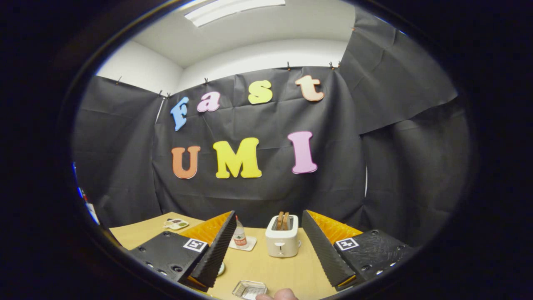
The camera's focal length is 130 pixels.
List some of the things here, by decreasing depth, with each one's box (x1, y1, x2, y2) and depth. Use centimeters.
- blue letter: [170, 97, 189, 131]; 101.5 cm
- pink letter: [197, 92, 221, 112]; 97.4 cm
- orange letter: [171, 146, 200, 179]; 95.4 cm
- yellow letter: [248, 80, 273, 104]; 92.6 cm
- yellow letter: [213, 138, 262, 179]; 88.8 cm
- orange letter: [295, 75, 324, 101]; 87.0 cm
- pink letter: [288, 131, 318, 174]; 81.1 cm
- paint palette: [163, 218, 189, 230]; 57.6 cm
- white tray: [229, 236, 257, 251]; 53.2 cm
- white toaster: [265, 215, 299, 257]; 36.7 cm

